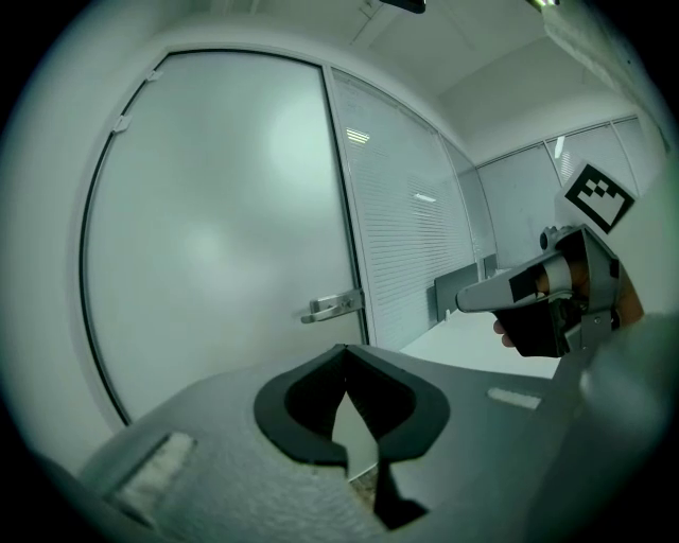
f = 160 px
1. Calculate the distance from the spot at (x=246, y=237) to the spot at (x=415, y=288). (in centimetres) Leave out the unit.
68.8
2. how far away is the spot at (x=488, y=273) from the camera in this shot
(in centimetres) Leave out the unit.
122.1
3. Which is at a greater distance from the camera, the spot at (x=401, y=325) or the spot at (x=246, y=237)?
spot at (x=401, y=325)
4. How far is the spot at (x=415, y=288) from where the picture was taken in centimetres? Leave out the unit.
69.3
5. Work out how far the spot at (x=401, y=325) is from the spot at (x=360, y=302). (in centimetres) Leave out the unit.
25.0
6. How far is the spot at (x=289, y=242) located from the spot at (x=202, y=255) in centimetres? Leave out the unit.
23.0
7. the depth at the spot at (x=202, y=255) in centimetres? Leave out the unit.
31.8
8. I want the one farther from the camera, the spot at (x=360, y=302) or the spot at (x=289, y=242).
spot at (x=360, y=302)
